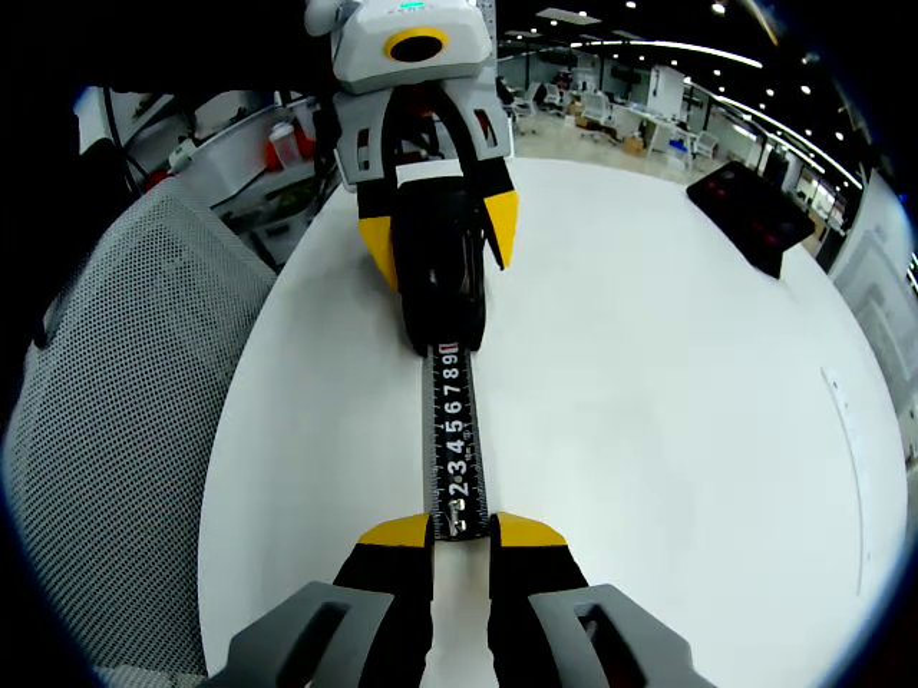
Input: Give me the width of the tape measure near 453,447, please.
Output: 0.023 m
